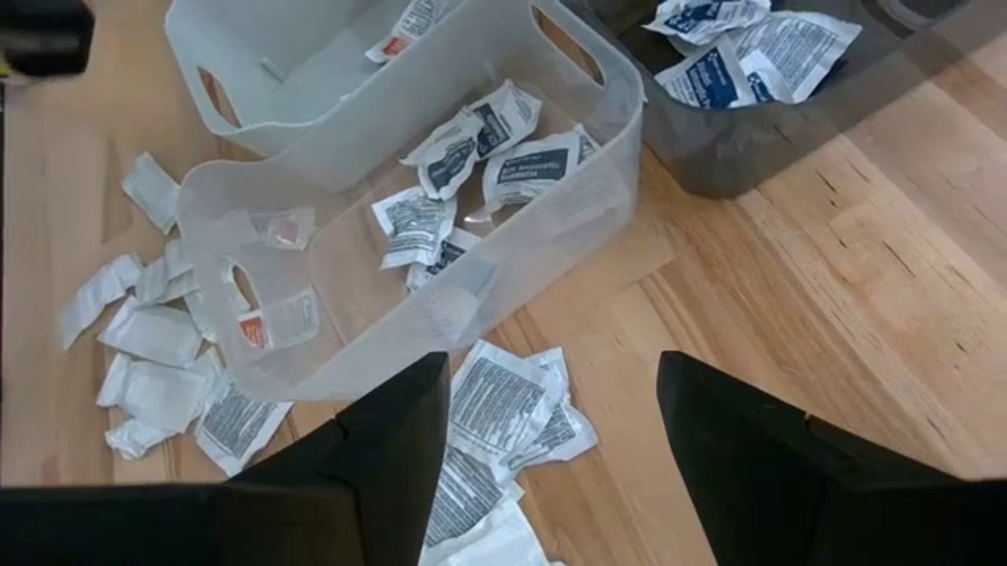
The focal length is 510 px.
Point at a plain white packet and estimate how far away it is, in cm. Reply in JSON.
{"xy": [151, 187], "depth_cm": 38.0}
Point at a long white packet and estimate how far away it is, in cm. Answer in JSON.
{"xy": [505, 392], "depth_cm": 23.8}
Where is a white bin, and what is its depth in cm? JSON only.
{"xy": [386, 324], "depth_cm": 18.8}
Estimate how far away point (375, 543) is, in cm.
6.4
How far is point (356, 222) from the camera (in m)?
0.308
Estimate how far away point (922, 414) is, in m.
0.190
